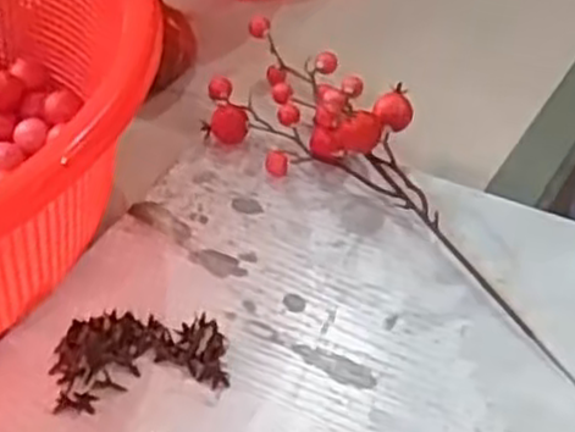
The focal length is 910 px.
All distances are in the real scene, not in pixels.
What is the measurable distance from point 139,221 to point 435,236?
161 mm

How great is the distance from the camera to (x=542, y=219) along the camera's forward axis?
1.615 feet

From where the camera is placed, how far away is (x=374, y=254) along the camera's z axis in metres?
0.484

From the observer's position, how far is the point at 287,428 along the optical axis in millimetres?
409

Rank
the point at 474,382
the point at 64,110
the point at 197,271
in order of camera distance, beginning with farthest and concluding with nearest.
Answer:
1. the point at 64,110
2. the point at 197,271
3. the point at 474,382

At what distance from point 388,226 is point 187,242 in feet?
0.360

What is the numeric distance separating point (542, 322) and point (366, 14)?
1.148 feet

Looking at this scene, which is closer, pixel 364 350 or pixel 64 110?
pixel 364 350

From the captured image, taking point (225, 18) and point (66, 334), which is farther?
point (225, 18)

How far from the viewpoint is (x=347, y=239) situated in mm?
491

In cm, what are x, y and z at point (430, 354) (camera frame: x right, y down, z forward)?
(6.8, 6.6, 43.6)

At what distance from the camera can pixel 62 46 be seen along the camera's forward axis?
21.40 inches

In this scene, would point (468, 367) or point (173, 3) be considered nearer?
point (468, 367)

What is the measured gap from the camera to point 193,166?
536mm

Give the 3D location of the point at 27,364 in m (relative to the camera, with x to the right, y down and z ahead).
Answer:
(-0.124, 0.070, 0.439)

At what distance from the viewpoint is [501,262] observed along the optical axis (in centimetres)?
47.3

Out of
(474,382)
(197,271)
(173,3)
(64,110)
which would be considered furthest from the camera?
(173,3)

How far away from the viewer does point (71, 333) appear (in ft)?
1.462

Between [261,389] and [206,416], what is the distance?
28 mm

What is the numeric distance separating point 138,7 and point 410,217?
18.1 cm

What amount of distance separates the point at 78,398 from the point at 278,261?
0.401 feet

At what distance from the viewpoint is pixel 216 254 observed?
0.487 metres

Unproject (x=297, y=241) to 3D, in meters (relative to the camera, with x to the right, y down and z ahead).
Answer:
(0.005, 0.013, 0.488)
